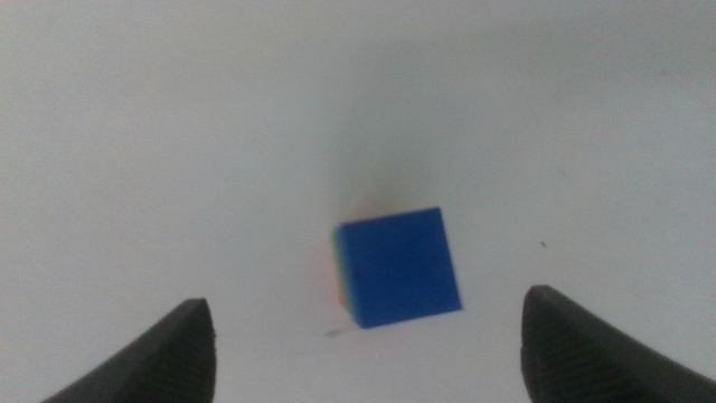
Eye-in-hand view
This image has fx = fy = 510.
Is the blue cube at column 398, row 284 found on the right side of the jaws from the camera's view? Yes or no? Yes.
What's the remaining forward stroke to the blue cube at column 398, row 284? I'd say 13.4 centimetres.
